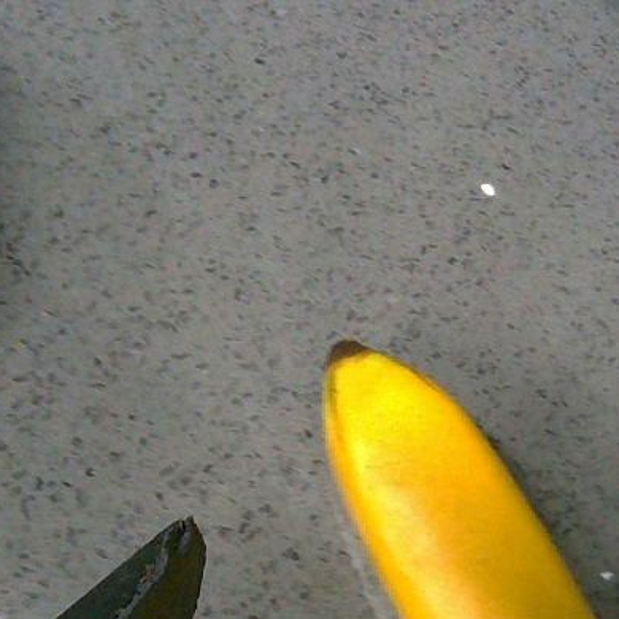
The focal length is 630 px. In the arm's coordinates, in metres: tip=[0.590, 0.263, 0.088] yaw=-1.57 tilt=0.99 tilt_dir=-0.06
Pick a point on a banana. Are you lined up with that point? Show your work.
Banana: pixel (467, 556)
Where the gripper would land if lowered straight down: (421, 551)
Gap right in the image ~ 0.008 m
Gap up in the image ~ -0.001 m
Image right, in the arm's axes = (cos(yaw), sin(yaw)) = (cos(-1.57), sin(-1.57)) = (0.001, -1.000)
Image up, in the arm's axes = (-sin(yaw), cos(yaw)) = (1.000, 0.001)
Move = gap right * image right + gap up * image up = 0.008 * (0.001, -1.000) + (-0.001) * (1.000, 0.001) = (-0.001, -0.008) m
Goal = tip + move = (0.590, 0.263) + (-0.001, -0.008) = (0.589, 0.255) m
Length of the move = sqrt((-0.001)**2 + (-0.008)**2) = 0.008 m
Lined up (within 0.02 m)? 0.008 < 0.02, so yes
